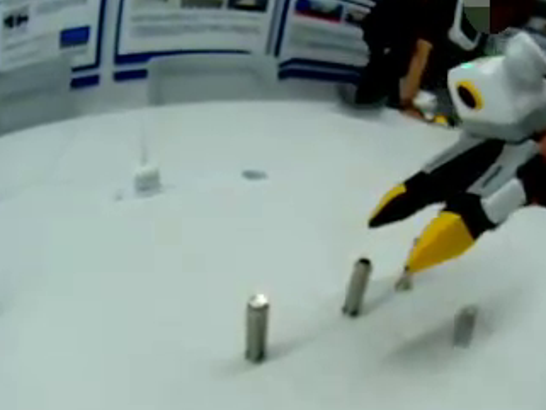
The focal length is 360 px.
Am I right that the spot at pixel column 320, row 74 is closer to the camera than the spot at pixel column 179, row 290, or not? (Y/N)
N
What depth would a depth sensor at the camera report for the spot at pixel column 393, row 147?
0.836 m
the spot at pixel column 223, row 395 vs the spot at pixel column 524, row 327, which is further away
the spot at pixel column 524, row 327
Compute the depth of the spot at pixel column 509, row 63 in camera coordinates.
0.203 m
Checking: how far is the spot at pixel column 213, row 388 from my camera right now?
0.226 m
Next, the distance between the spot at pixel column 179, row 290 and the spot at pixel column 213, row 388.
0.112 m
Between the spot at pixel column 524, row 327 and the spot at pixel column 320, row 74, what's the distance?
2.433 m
